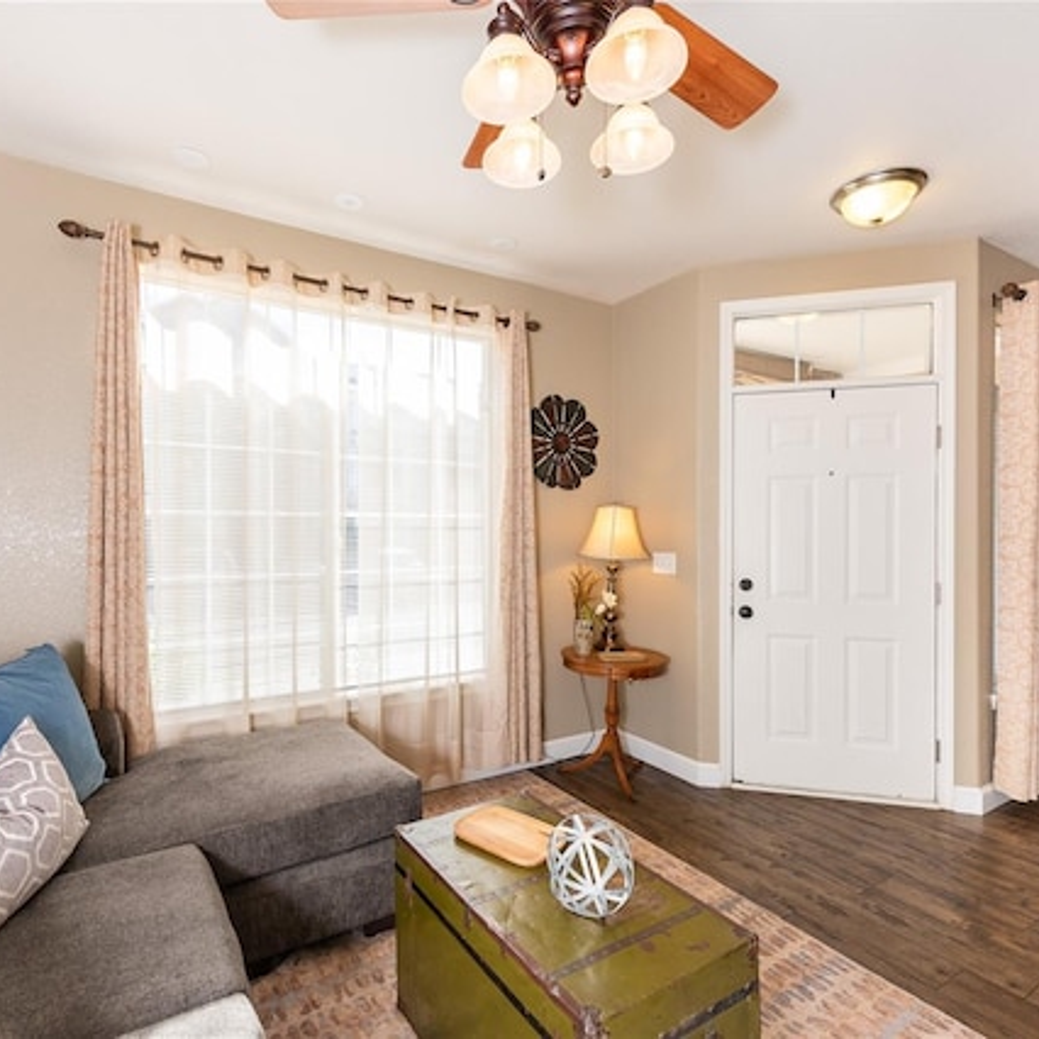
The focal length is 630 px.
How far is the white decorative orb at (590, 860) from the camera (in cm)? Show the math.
Edges: (590, 815), (590, 919)
Real size: about 22.6 cm
Size in the image = 919 - 815 = 104 px
Distance from the camera = focal length * real size / size in the image = 630 * 22.6 / 104 = 136.9 cm
